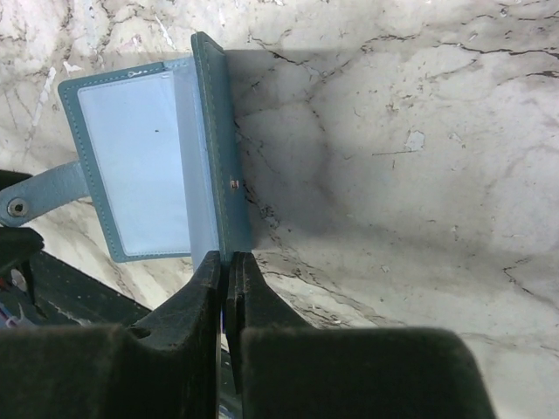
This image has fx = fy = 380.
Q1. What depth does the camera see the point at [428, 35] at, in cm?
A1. around 13.2 cm

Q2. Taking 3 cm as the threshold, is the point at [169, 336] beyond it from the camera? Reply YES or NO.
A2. YES

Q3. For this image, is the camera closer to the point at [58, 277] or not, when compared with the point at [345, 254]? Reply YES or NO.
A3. NO

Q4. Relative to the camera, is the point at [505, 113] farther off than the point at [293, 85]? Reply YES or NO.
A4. NO

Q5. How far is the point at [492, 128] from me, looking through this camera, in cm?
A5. around 13.3 cm

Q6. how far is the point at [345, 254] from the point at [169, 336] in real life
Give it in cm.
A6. around 12.3 cm

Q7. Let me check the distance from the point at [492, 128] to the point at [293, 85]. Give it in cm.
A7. around 7.6 cm

